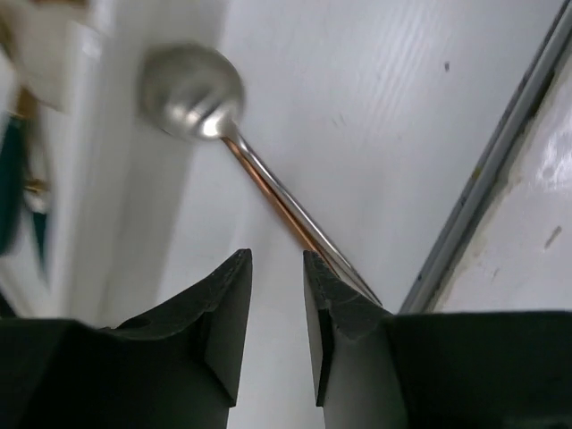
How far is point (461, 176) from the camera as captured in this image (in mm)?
225

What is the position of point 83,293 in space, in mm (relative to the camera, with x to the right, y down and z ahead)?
(-135, 49, 229)

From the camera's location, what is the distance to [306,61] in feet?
0.622

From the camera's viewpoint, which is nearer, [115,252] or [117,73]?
[117,73]

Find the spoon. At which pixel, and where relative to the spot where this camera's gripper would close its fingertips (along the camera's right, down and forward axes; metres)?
[256, 165], offset (-0.013, -0.048, 0.058)

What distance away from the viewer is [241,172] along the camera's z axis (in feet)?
0.687

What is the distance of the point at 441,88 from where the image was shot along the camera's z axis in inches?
7.97

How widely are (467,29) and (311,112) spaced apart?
0.097 meters

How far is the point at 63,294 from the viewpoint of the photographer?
0.227 metres

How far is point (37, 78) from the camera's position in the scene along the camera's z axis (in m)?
0.144

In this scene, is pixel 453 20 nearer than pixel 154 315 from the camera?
No

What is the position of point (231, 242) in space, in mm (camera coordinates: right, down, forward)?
(-37, 15, 226)

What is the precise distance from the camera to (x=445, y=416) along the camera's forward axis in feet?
0.094

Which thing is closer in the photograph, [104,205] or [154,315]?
[154,315]

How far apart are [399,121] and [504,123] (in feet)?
0.224

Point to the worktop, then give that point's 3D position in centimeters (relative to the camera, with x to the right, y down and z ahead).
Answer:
(376, 106), at (5.1, -6.6, 20.3)

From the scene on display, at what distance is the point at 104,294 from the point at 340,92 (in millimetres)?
198

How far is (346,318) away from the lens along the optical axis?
0.250 ft

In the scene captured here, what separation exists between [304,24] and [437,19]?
73mm
